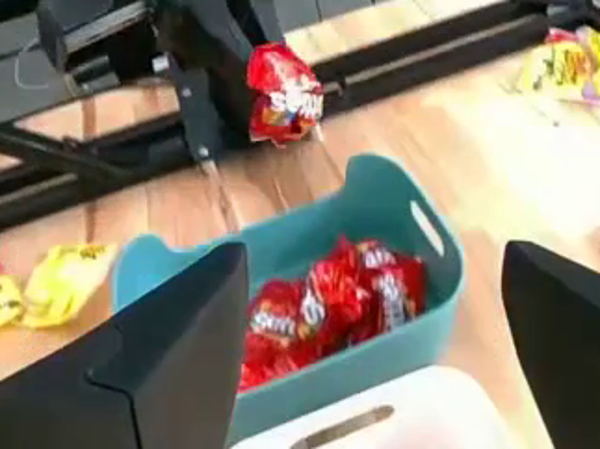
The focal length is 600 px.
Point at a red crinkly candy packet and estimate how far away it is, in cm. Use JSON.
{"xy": [281, 78], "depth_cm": 32.8}
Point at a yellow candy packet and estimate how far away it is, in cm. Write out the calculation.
Location: (69, 273)
Edges: (30, 326), (93, 245)
Span in the image = √((93 - 30)² + (326 - 245)²) = 103 px
Physical span ≈ 7.9 cm
Distance = focal length × physical span / span in the image = 600 × 7.9 / 103 = 46.0 cm
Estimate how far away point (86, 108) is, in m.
0.693
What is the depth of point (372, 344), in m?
0.318
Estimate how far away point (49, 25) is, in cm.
28.7
